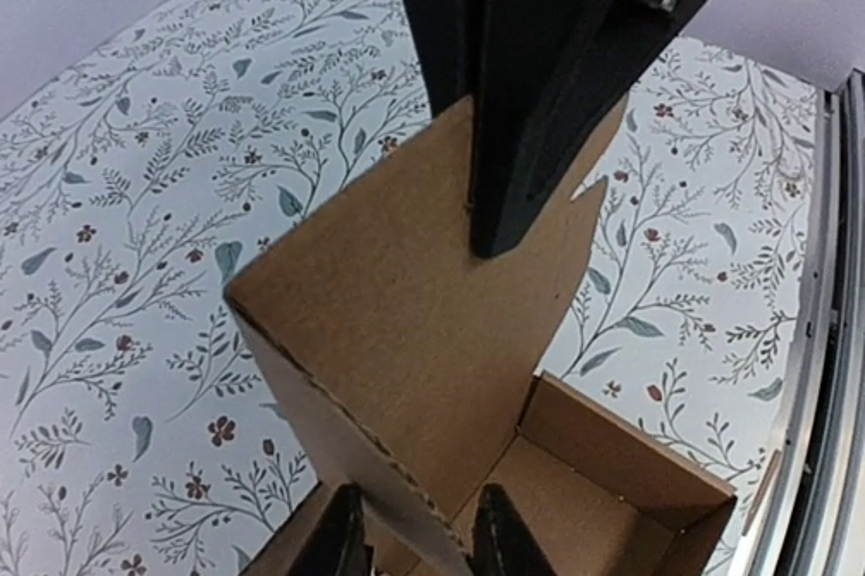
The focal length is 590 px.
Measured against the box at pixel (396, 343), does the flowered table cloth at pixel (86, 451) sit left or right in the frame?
left
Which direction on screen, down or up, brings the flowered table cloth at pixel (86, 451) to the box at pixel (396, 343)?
up
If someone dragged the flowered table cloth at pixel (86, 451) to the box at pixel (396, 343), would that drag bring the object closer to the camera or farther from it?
closer
